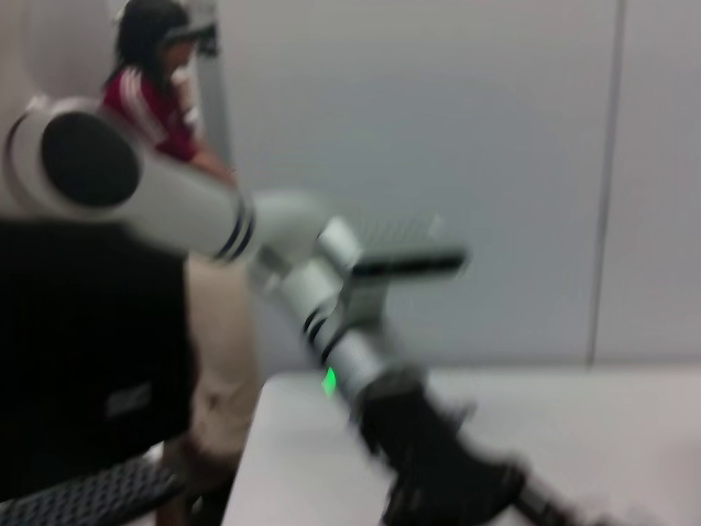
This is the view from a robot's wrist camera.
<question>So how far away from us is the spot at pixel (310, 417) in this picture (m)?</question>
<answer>0.697 meters</answer>
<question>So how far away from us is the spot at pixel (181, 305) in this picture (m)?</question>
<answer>0.767 meters</answer>
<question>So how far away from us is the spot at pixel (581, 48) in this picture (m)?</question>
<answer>0.634 meters</answer>
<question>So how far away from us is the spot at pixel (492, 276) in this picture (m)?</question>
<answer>0.728 meters</answer>
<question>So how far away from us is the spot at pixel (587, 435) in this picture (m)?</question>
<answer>0.649 meters</answer>
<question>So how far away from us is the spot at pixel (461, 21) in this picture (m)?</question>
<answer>0.633 meters</answer>
